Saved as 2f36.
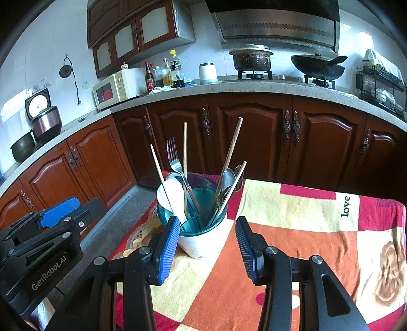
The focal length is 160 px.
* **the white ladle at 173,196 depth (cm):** 27.8
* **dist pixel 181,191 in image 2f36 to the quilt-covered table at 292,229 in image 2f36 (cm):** 26.7
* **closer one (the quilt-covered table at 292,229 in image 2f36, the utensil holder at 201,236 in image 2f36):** utensil holder
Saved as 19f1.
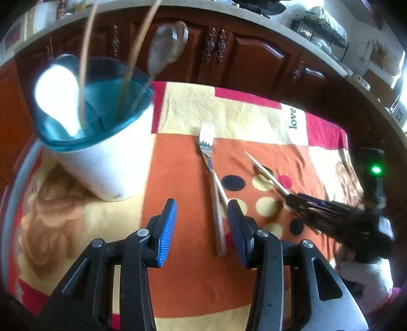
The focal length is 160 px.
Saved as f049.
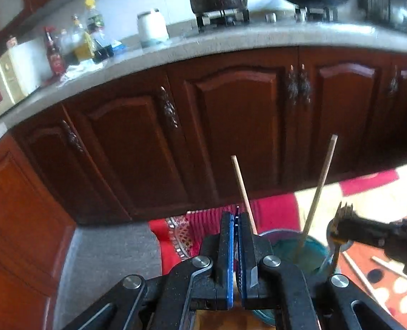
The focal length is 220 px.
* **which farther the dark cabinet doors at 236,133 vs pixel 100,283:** pixel 100,283
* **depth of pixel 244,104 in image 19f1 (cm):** 29.3
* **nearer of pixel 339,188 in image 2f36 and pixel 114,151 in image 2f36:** pixel 339,188 in image 2f36
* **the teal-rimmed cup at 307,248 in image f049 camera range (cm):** 24.0
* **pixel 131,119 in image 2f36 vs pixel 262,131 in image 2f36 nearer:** pixel 262,131 in image 2f36
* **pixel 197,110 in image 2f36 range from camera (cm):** 74.0
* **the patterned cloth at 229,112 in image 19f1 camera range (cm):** 28.8
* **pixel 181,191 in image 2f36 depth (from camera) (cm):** 29.5
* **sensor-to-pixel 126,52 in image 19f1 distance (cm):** 47.0
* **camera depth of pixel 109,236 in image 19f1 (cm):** 14.8
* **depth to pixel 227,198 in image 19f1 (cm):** 21.0
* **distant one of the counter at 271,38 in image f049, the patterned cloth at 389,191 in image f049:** counter
